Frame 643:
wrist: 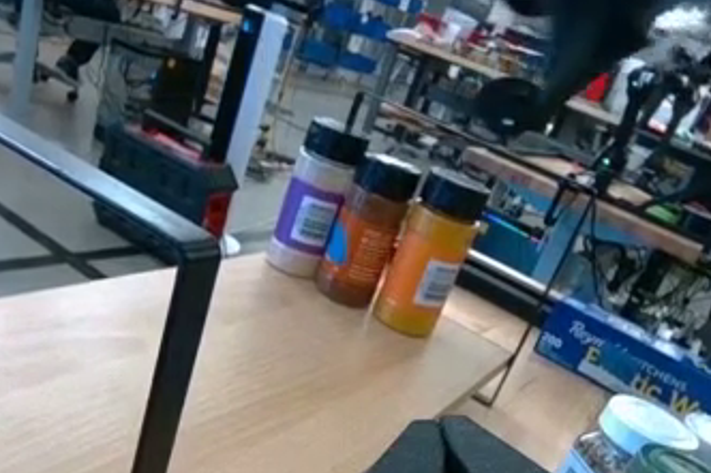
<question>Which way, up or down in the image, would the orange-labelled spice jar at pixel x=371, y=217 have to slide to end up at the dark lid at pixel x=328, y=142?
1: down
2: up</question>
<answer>2</answer>
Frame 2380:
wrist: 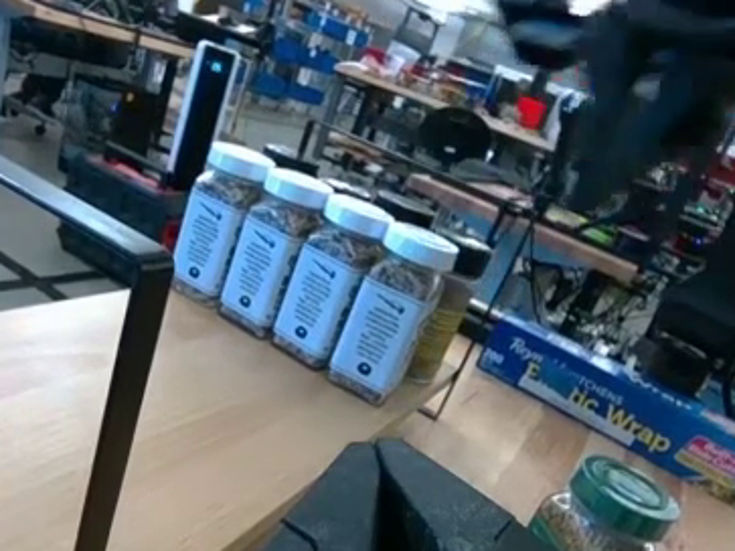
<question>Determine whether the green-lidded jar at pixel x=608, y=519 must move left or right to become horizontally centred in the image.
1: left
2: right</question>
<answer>1</answer>
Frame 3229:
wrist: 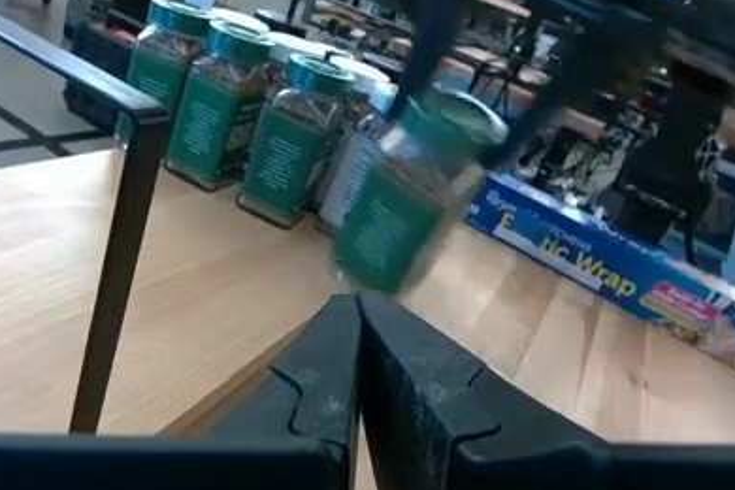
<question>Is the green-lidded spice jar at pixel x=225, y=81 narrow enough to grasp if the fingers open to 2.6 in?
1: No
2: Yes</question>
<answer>2</answer>
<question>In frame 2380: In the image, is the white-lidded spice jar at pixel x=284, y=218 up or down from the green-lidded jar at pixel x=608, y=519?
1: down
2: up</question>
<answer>2</answer>
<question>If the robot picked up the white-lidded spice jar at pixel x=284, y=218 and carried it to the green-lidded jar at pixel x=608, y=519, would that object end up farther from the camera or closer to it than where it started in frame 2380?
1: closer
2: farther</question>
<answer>1</answer>
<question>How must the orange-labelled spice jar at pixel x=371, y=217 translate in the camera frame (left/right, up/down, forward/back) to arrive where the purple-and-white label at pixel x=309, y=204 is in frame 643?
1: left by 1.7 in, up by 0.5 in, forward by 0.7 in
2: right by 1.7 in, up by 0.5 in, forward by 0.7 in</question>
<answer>1</answer>
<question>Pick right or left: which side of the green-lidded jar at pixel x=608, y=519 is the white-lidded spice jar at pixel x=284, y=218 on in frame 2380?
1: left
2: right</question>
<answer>1</answer>
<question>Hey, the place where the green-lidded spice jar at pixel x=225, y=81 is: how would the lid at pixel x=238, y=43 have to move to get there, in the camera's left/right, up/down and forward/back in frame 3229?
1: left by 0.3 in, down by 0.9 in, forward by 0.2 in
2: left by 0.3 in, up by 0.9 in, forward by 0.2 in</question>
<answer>1</answer>
